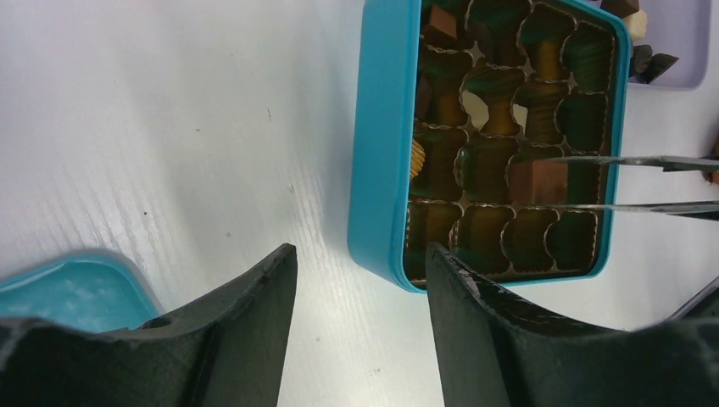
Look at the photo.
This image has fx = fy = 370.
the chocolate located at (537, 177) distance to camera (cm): 24
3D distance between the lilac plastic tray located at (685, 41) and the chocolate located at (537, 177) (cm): 32
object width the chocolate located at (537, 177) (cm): 3
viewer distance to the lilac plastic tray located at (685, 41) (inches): 15
